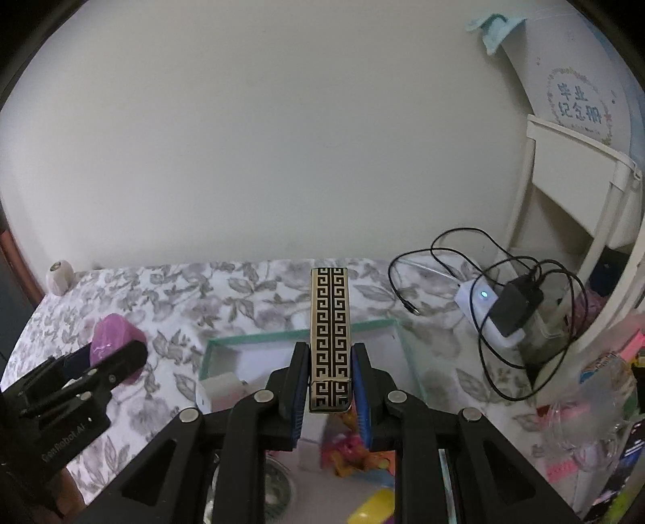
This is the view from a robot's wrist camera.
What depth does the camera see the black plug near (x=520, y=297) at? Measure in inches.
8.1 inches.

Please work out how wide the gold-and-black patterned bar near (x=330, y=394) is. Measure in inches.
0.8 inches.

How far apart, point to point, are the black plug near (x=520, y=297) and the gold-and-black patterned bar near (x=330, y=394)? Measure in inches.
9.1 inches.

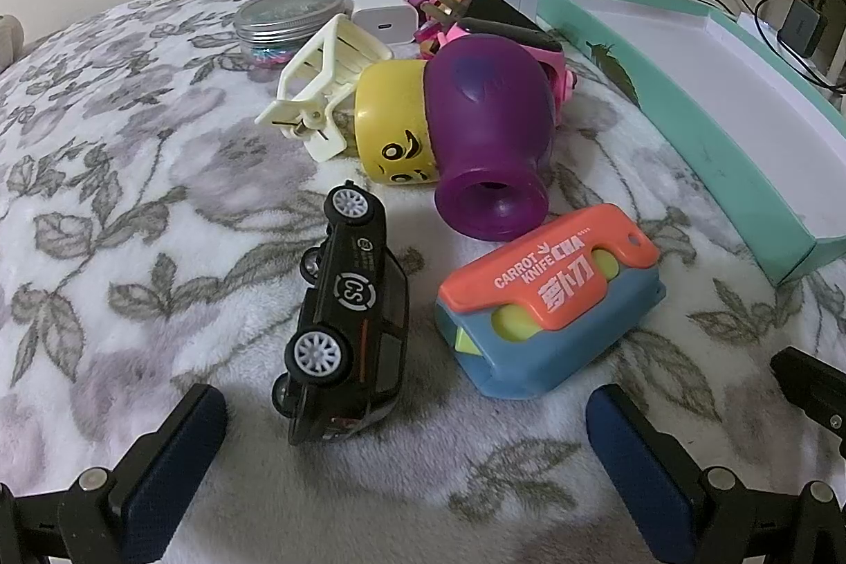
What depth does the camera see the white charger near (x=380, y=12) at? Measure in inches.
8.7 inches.

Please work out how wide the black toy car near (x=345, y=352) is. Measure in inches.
1.0 inches.

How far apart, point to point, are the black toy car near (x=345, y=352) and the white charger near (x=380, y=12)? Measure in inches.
8.5 inches.

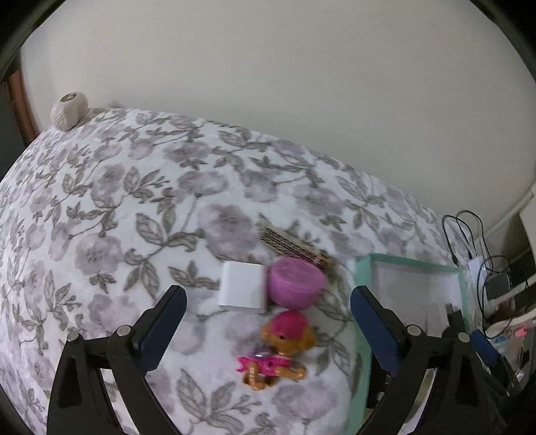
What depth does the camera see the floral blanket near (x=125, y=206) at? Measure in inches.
8.6 inches.

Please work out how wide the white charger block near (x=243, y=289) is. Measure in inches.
1.6 inches.

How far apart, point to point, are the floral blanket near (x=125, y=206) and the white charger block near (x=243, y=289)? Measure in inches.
7.3 inches.

